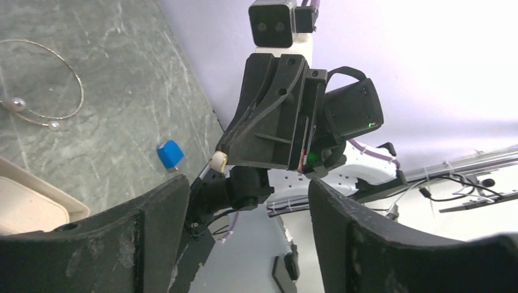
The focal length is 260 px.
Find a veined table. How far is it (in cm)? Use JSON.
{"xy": [121, 91], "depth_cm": 44.3}
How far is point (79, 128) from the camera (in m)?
0.354
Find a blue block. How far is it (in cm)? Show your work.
Pixel: (171, 154)
Opposite edges: (163, 142), (177, 165)
Span in the image = sqrt((177 - 163)^2 + (165 - 142)^2) = 27 px
True span: about 4.9 cm
Depth = focal length * true span / span in the image = 260 * 4.9 / 27 = 47.2 cm
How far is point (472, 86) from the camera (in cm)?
62.5
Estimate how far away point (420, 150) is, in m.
0.719
